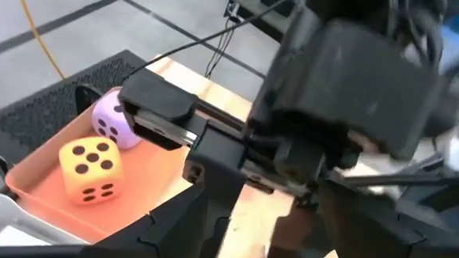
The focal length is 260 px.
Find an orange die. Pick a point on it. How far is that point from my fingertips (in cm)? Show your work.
Where the fingertips would meet: at (262, 189), depth ~ 11.0 cm
Orange die: at (90, 167), depth ~ 36.9 cm
Forward = object depth - fingertip depth = 36.9 - 11.0 = 25.9 cm
Right of the fingertips ~ -22.5 cm
Down from the fingertips ~ 1.4 cm
Distance = sqrt(forward**2 + right**2 + down**2) = sqrt(25.9**2 + (-22.5)**2 + 1.4**2) = 34.3 cm
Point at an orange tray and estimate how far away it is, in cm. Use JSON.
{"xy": [31, 177], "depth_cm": 37.8}
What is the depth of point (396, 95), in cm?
8.8
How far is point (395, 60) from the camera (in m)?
0.088
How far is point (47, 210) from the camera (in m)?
0.335
